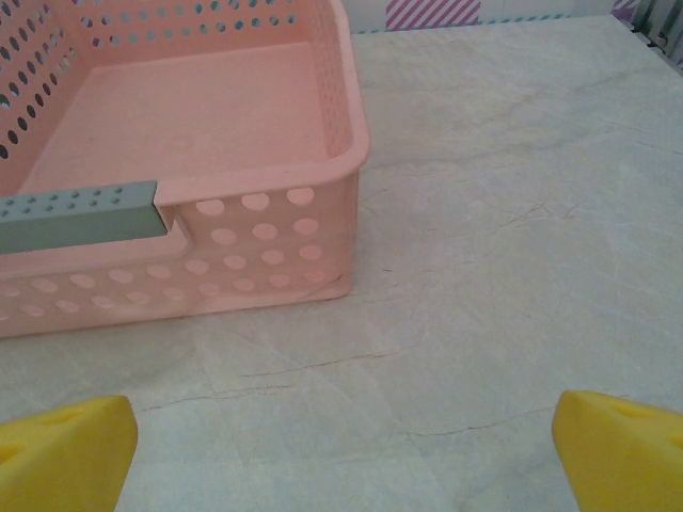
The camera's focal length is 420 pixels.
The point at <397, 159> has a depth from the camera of 254 millimeters.
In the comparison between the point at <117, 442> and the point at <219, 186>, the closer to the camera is the point at <117, 442>.
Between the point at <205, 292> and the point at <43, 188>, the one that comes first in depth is the point at <205, 292>.
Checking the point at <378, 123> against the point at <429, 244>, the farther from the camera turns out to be the point at <378, 123>.
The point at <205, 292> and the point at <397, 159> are 143 millimeters apart.
